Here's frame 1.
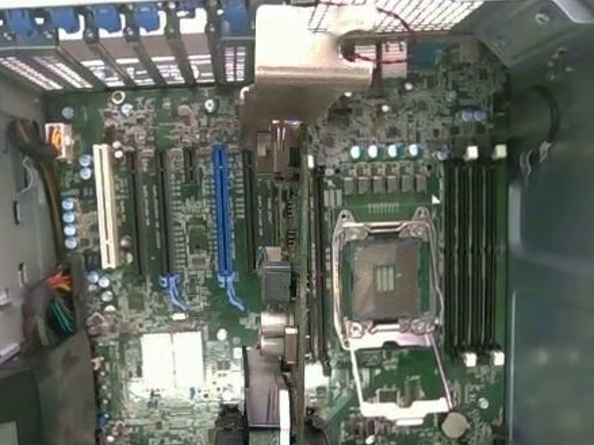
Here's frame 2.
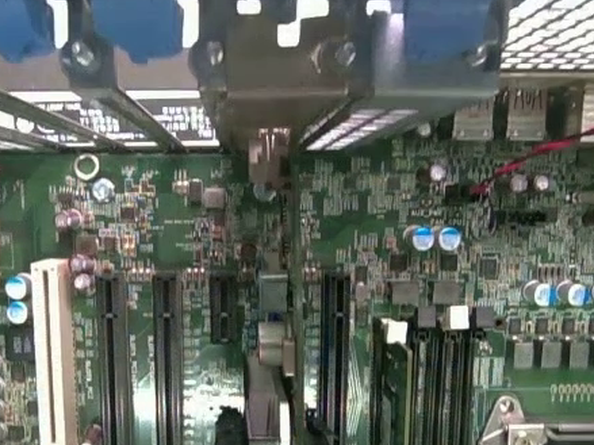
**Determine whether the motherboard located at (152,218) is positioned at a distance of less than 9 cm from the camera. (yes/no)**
No

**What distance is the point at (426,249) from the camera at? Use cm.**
Looks like 20.0 cm.

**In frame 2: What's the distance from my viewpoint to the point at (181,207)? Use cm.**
19.1 cm or so.

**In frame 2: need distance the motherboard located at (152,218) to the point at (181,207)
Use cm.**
That's roughly 1.1 cm.

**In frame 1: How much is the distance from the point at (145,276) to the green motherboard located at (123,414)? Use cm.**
Straight line: 10.7 cm.

